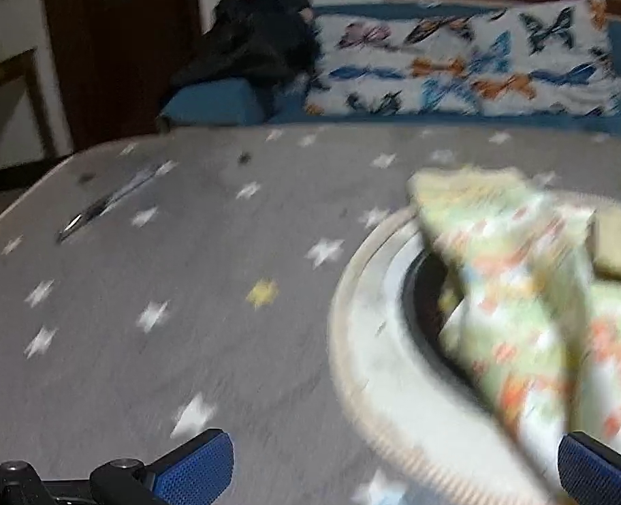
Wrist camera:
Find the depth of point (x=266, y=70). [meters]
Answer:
1.560 m
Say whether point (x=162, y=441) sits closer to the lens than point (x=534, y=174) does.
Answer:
Yes
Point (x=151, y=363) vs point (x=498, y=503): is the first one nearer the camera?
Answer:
No
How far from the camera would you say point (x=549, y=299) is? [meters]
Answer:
0.272 m
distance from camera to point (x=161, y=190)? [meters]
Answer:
0.509 m
